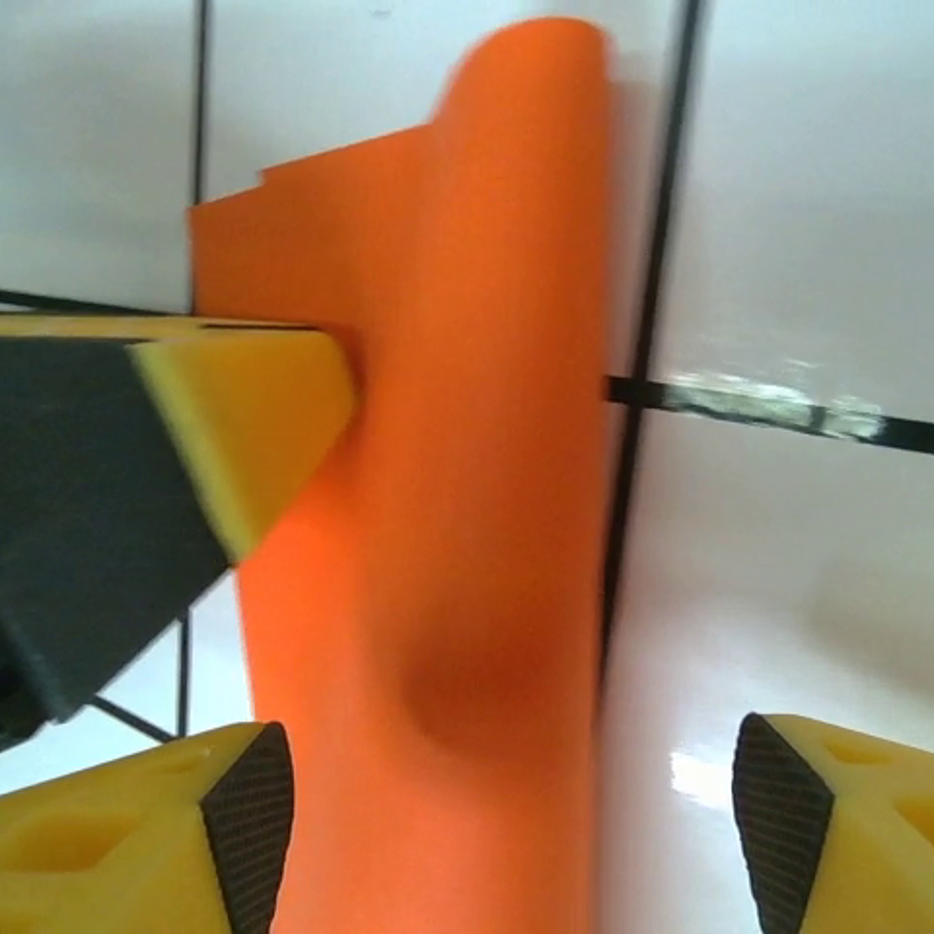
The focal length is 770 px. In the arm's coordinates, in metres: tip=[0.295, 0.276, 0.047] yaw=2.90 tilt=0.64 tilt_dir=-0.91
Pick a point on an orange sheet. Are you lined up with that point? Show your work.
Orange sheet: at (421, 598)
Spot straight below the gripper: (576, 706)
Error right in the picture ≈ -0.019 m
Error up in the picture ≈ 0.016 m
Picture right, in the arm's axes = (cos(yaw), sin(yaw)) = (cos(2.90), sin(2.90)) = (-0.971, 0.239)
Picture up, in the arm's axes = (-sin(yaw), cos(yaw)) = (-0.239, -0.971)
Move = error right * picture right + error up * picture up = -0.019 * (-0.971, 0.239) + 0.016 * (-0.239, -0.971) = (0.015, -0.020) m
New position = tip + move = (0.295, 0.276) + (0.015, -0.020) = (0.310, 0.256) m
Distance to move = sqrt(0.015^2 + (-0.020)^2) = 0.025 m
Lined up (within 0.02 m)? 0.025 >= 0.02, so no
